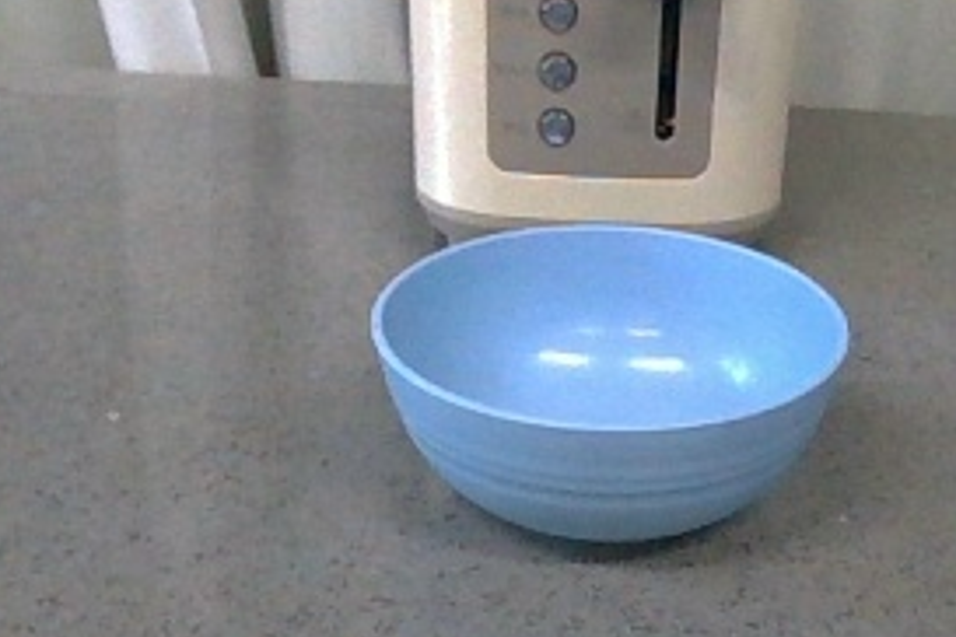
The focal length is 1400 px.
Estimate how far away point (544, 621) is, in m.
0.37
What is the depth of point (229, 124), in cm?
72.4
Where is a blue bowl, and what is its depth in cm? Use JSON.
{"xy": [611, 383], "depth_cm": 45.6}
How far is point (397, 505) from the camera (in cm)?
41.5
